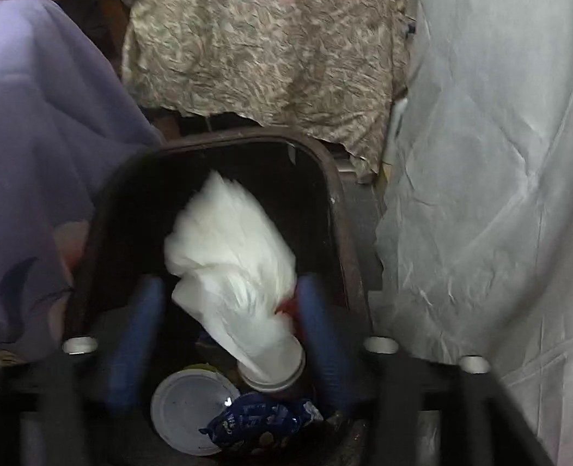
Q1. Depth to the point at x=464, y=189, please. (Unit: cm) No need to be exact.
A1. Approx. 33 cm

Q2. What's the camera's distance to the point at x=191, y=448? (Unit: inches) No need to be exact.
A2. Approx. 10 in

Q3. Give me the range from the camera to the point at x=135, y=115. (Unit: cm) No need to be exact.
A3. Approx. 31 cm

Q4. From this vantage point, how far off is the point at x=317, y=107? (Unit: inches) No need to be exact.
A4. Approx. 27 in

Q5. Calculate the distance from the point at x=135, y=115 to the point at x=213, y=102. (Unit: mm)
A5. Approx. 412 mm

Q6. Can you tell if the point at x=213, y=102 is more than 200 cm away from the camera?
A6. No

